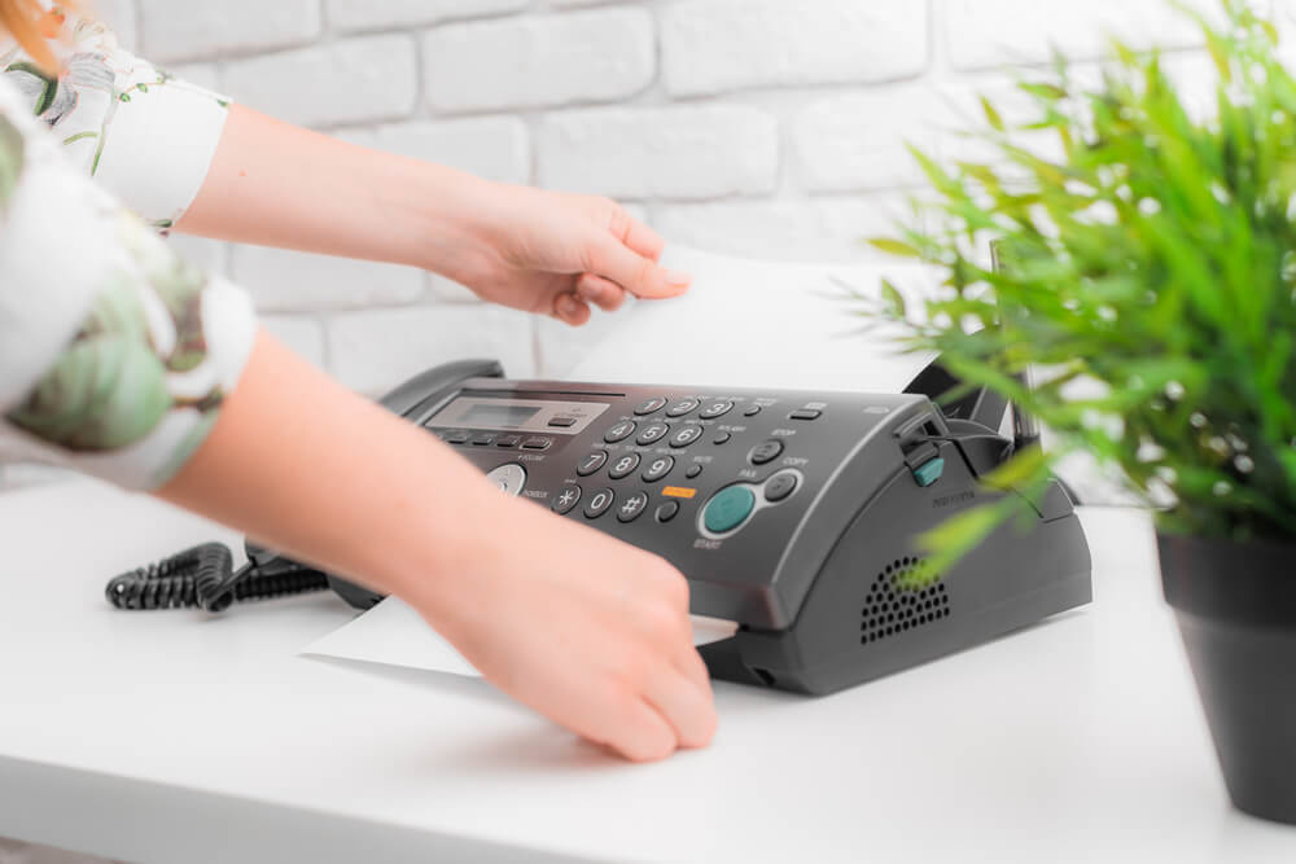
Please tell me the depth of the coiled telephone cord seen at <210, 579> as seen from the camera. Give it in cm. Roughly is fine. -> That's 105 centimetres.
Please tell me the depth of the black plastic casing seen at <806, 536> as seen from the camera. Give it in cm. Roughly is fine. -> That's 84 centimetres.
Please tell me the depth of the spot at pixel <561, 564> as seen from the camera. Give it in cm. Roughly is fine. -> That's 77 centimetres.
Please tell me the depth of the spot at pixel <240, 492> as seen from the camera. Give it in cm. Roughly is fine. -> That's 71 centimetres.
